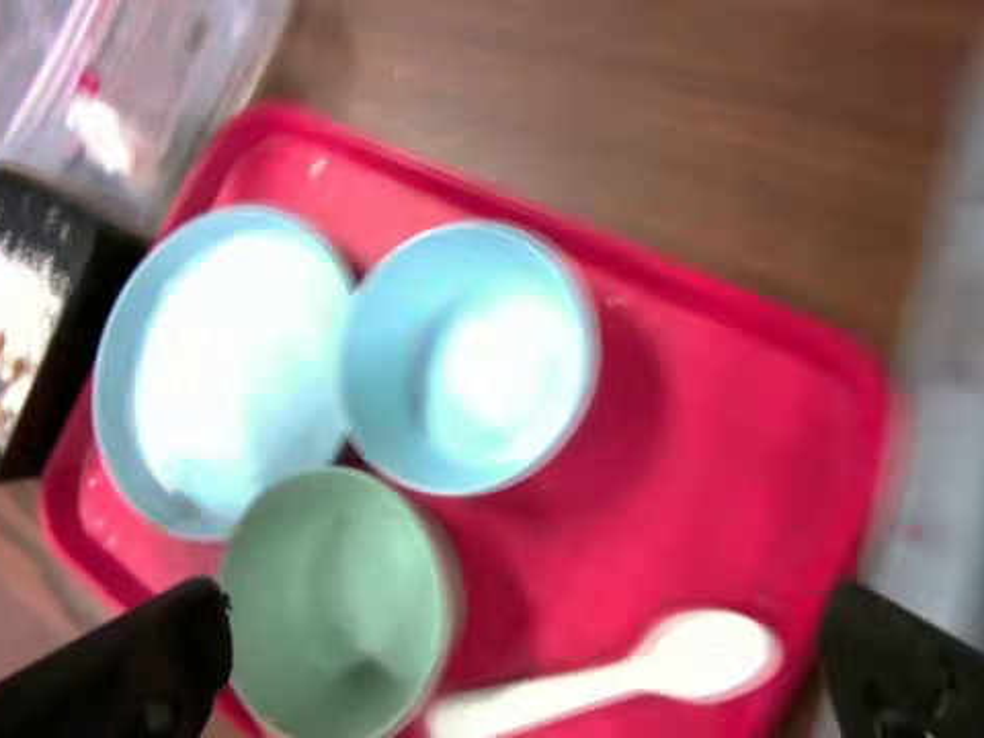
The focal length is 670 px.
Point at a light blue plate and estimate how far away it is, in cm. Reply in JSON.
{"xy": [216, 408], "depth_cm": 38.6}
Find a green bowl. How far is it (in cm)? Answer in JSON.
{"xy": [335, 577], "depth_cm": 34.2}
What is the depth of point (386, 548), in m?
0.335
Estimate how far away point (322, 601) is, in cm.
34.3
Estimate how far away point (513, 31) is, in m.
0.367
